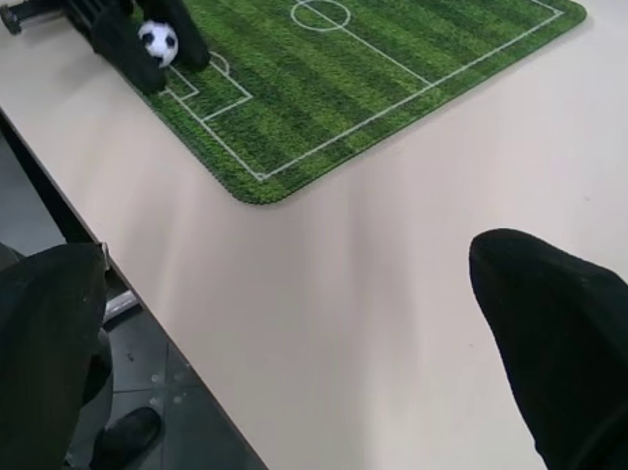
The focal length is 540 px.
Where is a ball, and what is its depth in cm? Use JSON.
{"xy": [158, 35], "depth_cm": 26.6}
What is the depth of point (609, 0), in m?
0.305
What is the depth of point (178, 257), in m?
0.206
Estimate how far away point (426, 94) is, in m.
0.257
